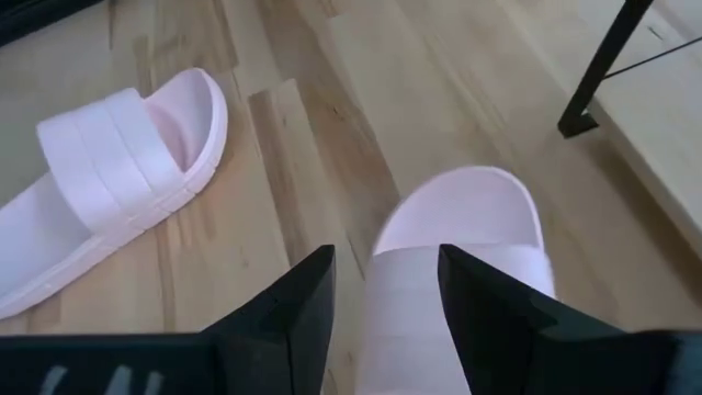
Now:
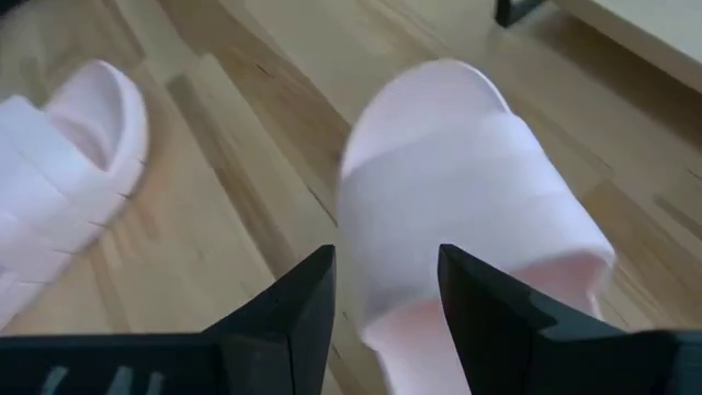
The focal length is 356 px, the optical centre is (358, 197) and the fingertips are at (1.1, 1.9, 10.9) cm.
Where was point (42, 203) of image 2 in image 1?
[133, 191]
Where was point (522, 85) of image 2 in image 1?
[564, 198]
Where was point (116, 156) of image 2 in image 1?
[197, 160]
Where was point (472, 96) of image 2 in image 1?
[511, 213]
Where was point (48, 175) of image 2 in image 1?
[142, 169]
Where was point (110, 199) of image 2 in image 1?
[183, 195]
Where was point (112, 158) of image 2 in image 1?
[193, 162]
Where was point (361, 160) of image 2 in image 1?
[394, 247]
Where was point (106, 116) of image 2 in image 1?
[196, 121]
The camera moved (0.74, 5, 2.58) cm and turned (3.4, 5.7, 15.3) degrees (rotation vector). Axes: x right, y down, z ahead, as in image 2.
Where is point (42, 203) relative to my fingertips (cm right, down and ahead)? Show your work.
Match in image 1: (133, 191)
Lens distortion: small
Corrected for the turn = (133, 191) rotated by (-3.4, -5.7, -15.3) degrees = (89, 281)
Parallax in y = 281 - 203 = 78 px
Pixels from centre = 281 - 197 = 84 px
Depth = (focal length · move down - pixels from centre · move ahead) / parallax = (356 · 5 - 84 · 2.58) / 78 = (1780 - 216.72) / 78 = 1563.28 / 78 = 20.0 cm
Right of the camera ≈ -18.0 cm
Down from the camera ≈ 0.3 cm
Offset = (right, down, depth) - fingertips = (-18.0, 0.3, 20.0) - (1.1, 1.9, 10.9) = (-19.1, -1.6, 9.1) cm
Between the fingers? no
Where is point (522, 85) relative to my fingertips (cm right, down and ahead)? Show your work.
Match in image 1: (564, 198)
Lens distortion: small
Corrected for the turn = (564, 198) rotated by (-3.4, -5.7, -15.3) degrees = (515, 171)
Parallax in y = 171 - 85 = 86 px
Pixels from centre = 171 - 197 = -26 px
Depth = (focal length · move down - pixels from centre · move ahead) / parallax = (356 · 5 - (-26) · 2.58) / 86 = (1780 - (-67.08)) / 86 = 1847.08 / 86 = 21.5 cm
Right of the camera ≈ 10.0 cm
Down from the camera ≈ -6.9 cm
Offset = (right, down, depth) - fingertips = (10.0, -6.9, 21.5) - (1.1, 1.9, 10.9) = (8.9, -8.8, 10.6) cm
Between the fingers? no
